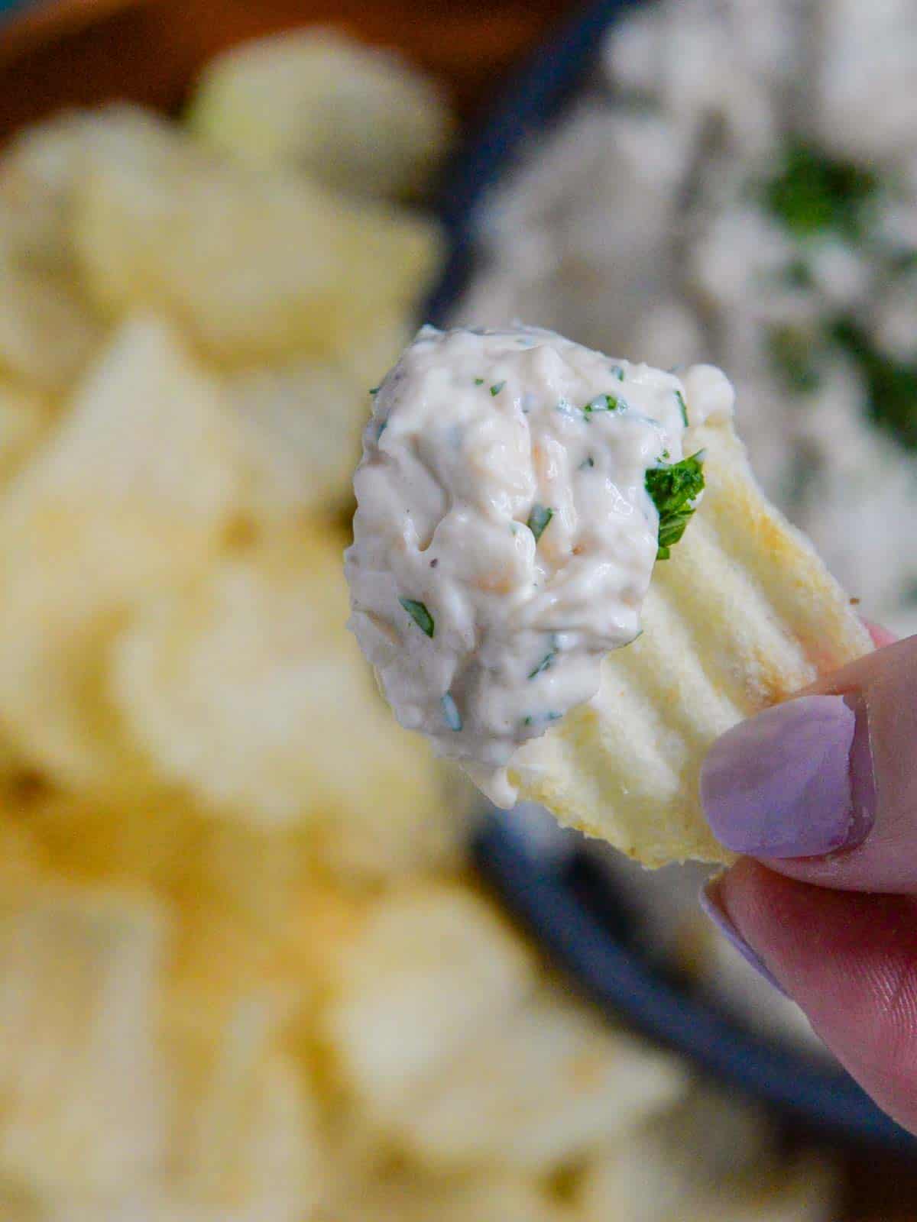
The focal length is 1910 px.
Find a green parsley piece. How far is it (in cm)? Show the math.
Location: (821, 193)
Opposite edges: (772, 179), (868, 208)
Apparent span = sqrt((868 - 772)^2 + (208 - 179)^2) = 100 px
Actual span ≈ 1.1 cm
Depth = focal length * actual span / apparent span = 1910 * 1.1 / 100 = 21.0 cm
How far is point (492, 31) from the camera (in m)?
0.26
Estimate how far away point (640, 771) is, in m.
0.12
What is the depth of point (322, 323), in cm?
22.8
